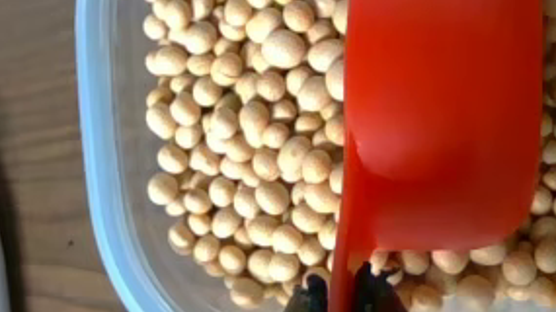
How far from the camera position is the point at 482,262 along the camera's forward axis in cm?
12.4

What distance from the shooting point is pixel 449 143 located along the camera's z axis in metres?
0.09

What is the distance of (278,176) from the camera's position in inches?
5.50

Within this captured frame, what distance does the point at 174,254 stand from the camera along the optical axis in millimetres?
149

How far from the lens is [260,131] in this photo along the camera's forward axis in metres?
0.14

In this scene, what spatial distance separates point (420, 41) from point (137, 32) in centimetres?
7.8

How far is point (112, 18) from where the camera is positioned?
0.15 m

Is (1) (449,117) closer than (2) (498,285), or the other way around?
(1) (449,117)

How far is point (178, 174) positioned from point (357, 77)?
2.66 inches

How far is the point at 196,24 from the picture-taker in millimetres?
143

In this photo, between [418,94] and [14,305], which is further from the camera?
[14,305]

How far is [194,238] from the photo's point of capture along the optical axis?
0.489 ft

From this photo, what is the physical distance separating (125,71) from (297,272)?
0.200ft

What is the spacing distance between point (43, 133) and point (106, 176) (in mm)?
135

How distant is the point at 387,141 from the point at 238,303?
2.54 inches

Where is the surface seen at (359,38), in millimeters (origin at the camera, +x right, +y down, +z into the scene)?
(13, -18, 95)

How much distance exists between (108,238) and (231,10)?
0.06 meters

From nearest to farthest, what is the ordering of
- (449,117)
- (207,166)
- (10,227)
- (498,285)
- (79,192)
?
(449,117), (498,285), (207,166), (79,192), (10,227)

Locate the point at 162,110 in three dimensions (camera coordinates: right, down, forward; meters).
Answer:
(-0.026, -0.011, 0.149)

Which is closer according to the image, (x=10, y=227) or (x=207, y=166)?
(x=207, y=166)

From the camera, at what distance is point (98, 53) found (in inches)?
5.80

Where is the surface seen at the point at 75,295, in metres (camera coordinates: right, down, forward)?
(-0.081, 0.056, 0.265)

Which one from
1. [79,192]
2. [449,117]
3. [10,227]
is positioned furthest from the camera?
[10,227]
